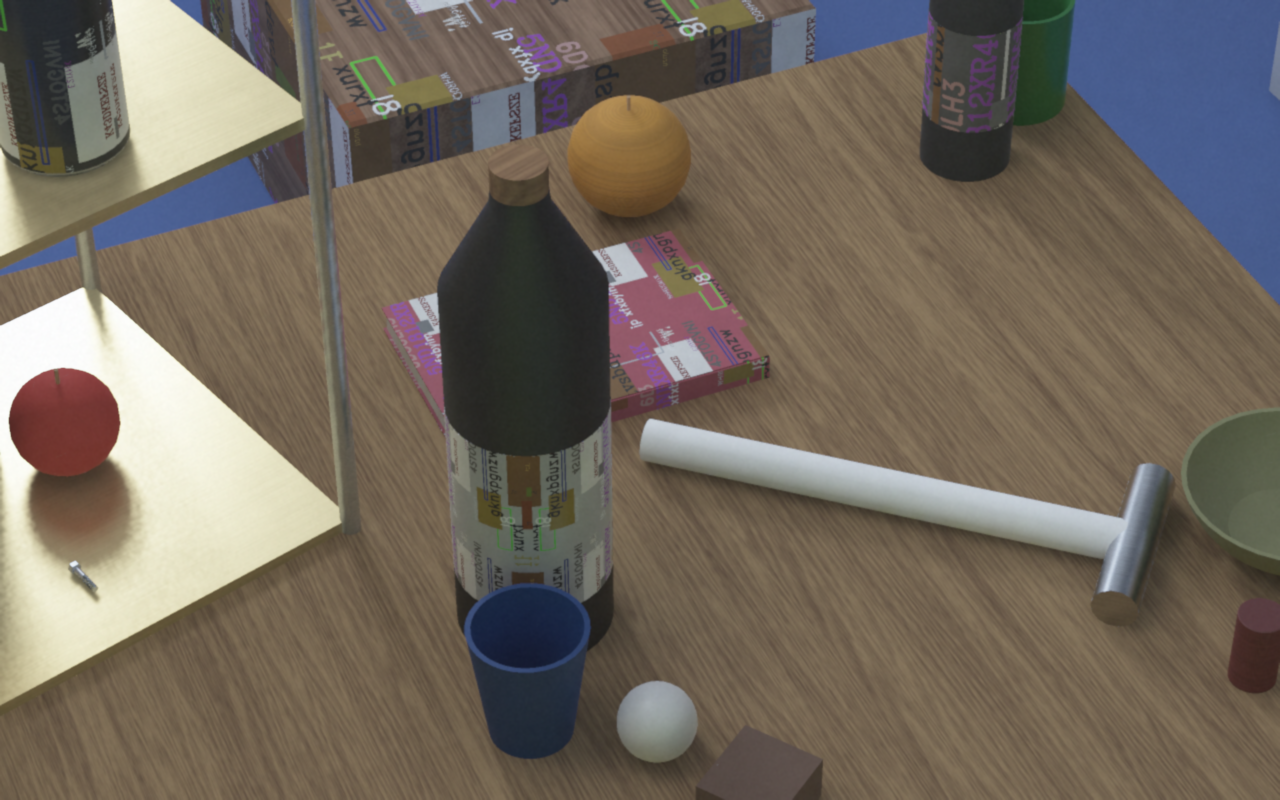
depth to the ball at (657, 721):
1.62m
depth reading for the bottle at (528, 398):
1.58m
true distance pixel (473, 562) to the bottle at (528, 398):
0.13m
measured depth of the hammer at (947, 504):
1.77m
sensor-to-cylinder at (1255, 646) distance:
1.67m
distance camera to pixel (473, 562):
1.67m
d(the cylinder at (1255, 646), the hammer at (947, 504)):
0.20m
